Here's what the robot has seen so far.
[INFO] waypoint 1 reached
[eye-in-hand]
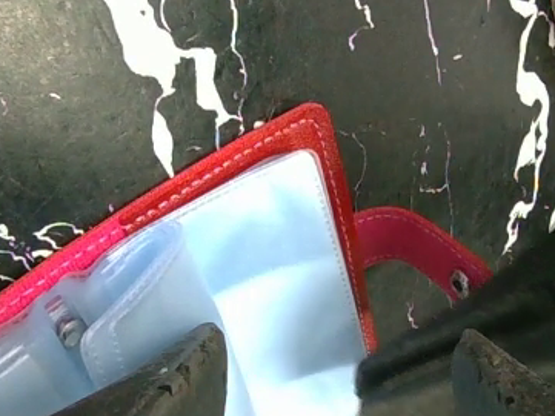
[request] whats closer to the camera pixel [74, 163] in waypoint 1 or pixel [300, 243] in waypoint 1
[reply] Pixel [74, 163] in waypoint 1
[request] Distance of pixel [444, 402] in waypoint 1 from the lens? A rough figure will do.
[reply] 16 cm
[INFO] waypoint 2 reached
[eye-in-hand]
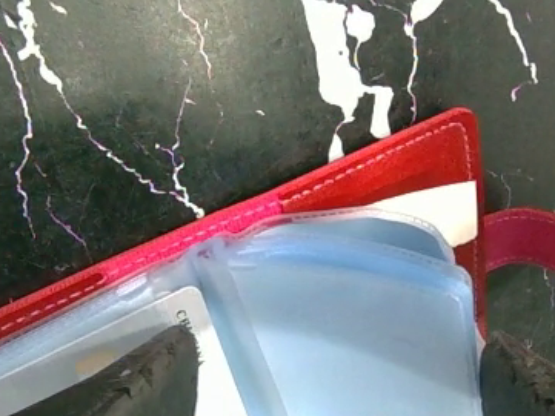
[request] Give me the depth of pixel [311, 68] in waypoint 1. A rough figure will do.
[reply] 17 cm
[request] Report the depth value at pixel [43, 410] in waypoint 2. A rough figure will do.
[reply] 9 cm
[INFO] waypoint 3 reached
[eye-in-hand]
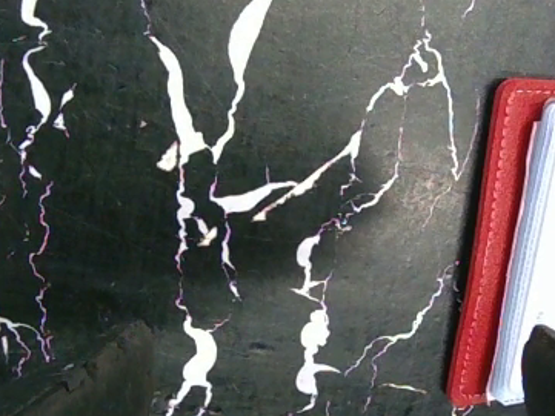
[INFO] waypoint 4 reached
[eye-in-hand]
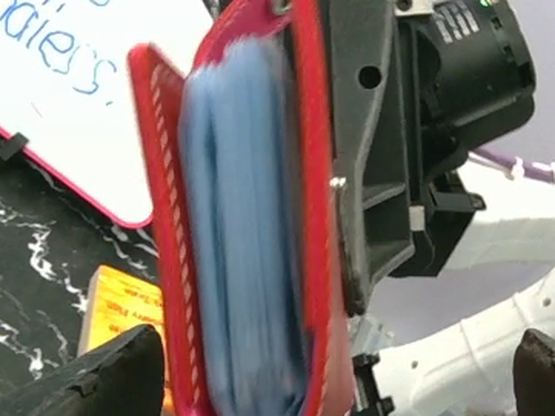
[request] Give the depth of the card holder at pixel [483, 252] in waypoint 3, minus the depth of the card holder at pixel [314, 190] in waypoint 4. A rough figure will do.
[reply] 9 cm
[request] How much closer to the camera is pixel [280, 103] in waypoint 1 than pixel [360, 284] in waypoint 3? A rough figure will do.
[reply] 3 cm
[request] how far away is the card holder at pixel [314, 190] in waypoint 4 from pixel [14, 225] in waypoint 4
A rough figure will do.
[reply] 61 cm
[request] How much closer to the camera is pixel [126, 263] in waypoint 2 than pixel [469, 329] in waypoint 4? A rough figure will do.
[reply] 38 cm
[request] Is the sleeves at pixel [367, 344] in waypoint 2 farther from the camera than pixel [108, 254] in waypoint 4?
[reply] No
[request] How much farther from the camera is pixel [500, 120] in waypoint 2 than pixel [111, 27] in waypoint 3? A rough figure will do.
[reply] 3 cm
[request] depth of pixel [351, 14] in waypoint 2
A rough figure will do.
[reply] 15 cm
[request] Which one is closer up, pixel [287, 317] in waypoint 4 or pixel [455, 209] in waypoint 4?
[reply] Pixel [287, 317] in waypoint 4
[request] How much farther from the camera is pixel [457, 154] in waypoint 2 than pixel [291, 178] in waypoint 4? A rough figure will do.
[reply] 8 cm
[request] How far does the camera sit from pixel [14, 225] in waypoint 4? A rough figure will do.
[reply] 65 cm
